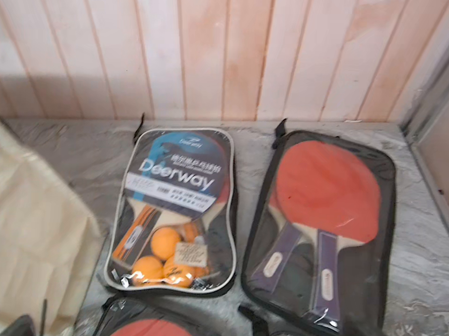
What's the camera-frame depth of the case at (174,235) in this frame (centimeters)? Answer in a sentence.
The case at (174,235) lies at roughly 42.0 centimeters from the camera.
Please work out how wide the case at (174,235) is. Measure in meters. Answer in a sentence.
The width across the case at (174,235) works out to 0.169 meters.
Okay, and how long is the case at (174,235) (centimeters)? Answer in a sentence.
Based on the photo, the length of the case at (174,235) is estimated at 24.9 centimeters.
